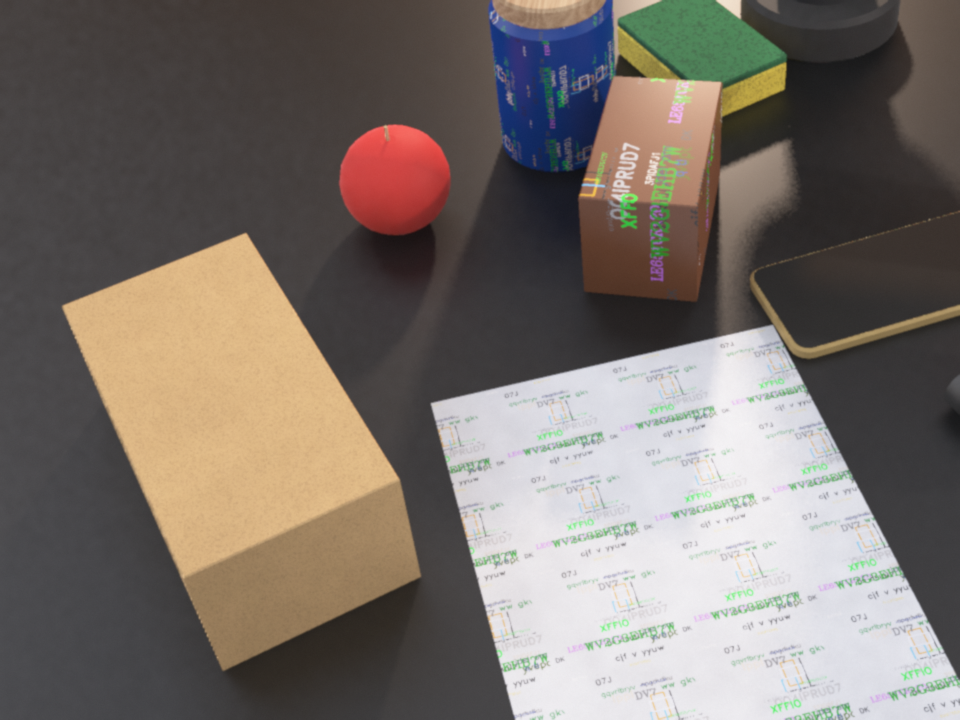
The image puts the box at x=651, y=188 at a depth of 84cm.
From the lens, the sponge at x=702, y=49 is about 101cm away.
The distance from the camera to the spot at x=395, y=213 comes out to 91cm.
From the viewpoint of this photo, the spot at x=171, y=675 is 73cm away.
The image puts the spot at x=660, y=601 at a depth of 73cm.
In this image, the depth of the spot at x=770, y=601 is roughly 73cm.
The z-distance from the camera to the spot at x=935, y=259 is 87cm.
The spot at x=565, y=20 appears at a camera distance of 89cm.
